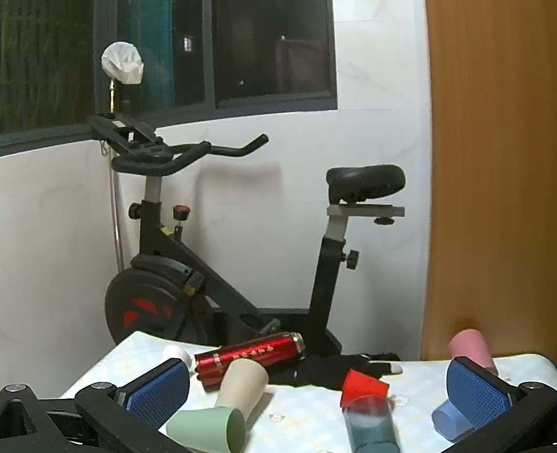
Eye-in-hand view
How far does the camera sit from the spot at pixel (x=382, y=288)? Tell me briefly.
The distance from the camera to the spot at pixel (x=382, y=288) is 124.6 cm.

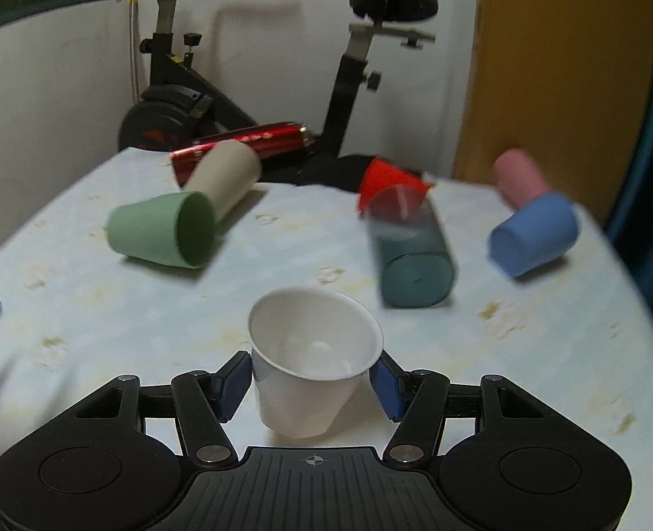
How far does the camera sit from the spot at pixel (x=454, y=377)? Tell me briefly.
The distance from the camera to the spot at pixel (x=454, y=377) is 21.0 cm.

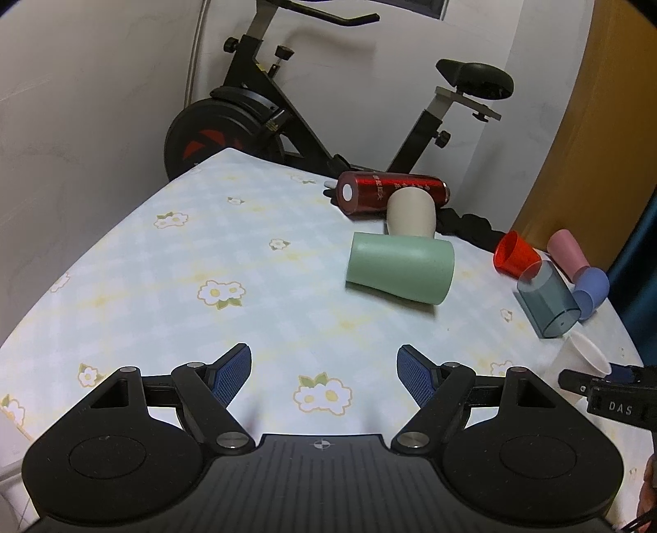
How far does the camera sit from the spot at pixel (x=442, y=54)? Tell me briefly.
The distance from the camera to the spot at pixel (x=442, y=54) is 74.5 cm.

